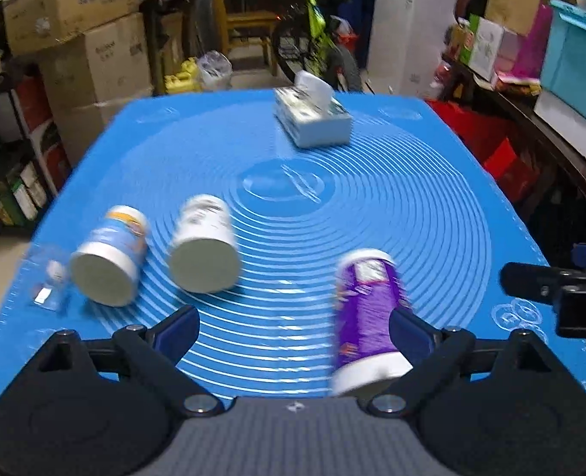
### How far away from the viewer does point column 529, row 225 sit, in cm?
72.1

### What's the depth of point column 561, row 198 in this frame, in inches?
26.8

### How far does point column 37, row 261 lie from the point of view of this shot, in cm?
23.7

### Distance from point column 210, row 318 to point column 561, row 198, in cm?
95.6

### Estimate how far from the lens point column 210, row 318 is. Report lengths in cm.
27.4

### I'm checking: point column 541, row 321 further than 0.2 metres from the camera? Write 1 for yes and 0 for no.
1

